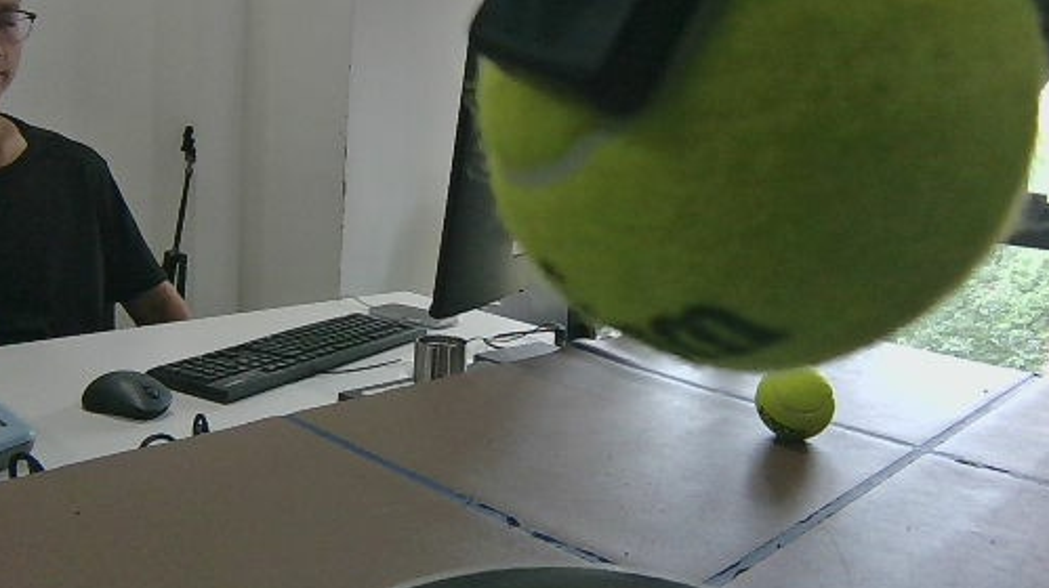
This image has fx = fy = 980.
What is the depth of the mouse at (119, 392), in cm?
108.4
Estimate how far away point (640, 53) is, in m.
0.106
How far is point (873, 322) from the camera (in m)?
0.124
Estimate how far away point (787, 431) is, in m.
0.855
